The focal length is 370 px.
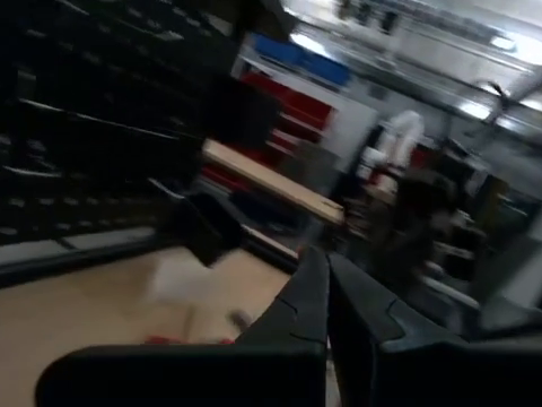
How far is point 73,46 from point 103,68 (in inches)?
1.61

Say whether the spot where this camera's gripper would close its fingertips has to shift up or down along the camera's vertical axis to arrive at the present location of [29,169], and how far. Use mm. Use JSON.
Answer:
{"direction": "up", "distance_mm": 54}

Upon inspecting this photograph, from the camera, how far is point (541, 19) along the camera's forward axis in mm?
2876

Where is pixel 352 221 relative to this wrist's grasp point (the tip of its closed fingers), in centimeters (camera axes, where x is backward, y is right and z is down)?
(-39.3, 9.8, 0.4)

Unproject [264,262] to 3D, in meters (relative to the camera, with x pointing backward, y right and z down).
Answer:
(-0.778, -0.012, 0.126)

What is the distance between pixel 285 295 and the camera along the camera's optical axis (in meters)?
0.075

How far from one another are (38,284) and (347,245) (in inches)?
14.62

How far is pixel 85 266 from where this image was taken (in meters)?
0.481

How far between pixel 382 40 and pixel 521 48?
4.494ft

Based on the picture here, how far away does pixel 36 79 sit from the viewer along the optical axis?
34.2 cm

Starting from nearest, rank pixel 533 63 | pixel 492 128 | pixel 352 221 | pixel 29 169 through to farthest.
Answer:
pixel 29 169 < pixel 352 221 < pixel 533 63 < pixel 492 128

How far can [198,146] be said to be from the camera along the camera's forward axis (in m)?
0.623

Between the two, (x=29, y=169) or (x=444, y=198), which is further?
(x=444, y=198)

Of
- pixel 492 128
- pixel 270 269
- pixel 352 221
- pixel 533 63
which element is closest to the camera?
pixel 352 221

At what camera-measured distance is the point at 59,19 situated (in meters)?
0.337

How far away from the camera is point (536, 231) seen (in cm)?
380.4

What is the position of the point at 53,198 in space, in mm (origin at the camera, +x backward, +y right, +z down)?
(-416, -240, -5)

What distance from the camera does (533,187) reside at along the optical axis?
3865 millimetres

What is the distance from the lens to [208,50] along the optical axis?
0.539m

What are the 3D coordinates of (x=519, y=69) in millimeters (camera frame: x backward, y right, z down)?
(-3532, 2513, -1350)

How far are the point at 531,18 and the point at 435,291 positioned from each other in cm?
255.0

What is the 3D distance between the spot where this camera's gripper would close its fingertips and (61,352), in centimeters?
32.7

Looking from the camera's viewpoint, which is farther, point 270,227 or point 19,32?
point 270,227

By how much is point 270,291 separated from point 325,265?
1.902 feet

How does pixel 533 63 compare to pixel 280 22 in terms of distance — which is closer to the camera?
pixel 280 22

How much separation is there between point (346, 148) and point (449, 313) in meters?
2.265

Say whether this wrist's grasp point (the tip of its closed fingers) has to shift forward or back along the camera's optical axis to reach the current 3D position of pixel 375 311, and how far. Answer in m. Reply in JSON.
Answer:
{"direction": "back", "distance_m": 0.041}
